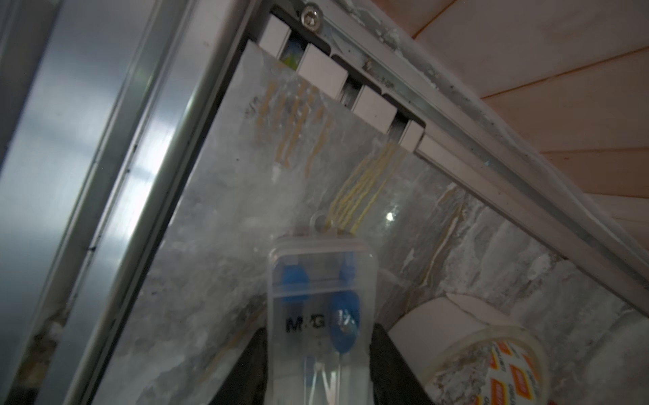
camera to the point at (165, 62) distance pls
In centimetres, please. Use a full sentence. The point at (165, 62) has a depth from the camera of 7.5 cm.
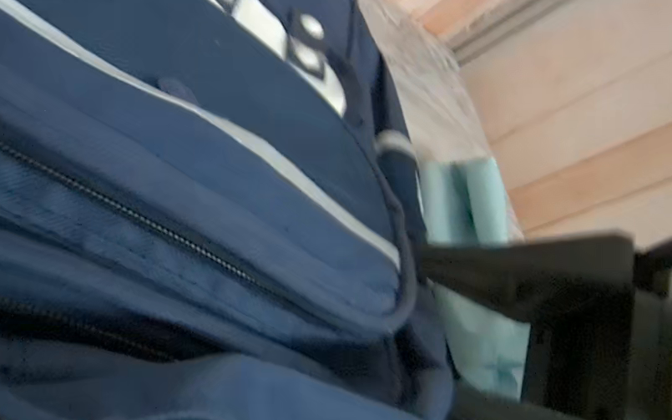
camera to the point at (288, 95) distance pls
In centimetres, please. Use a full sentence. The point at (288, 95) has a depth from the camera of 23.0 cm.
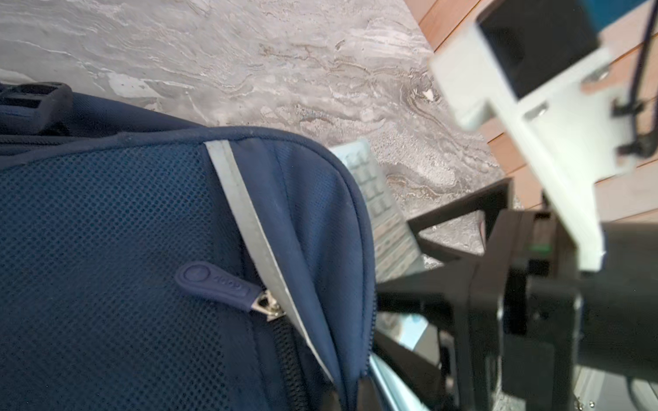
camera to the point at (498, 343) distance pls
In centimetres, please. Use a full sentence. The point at (498, 343) has a depth from the camera of 8.8 cm.
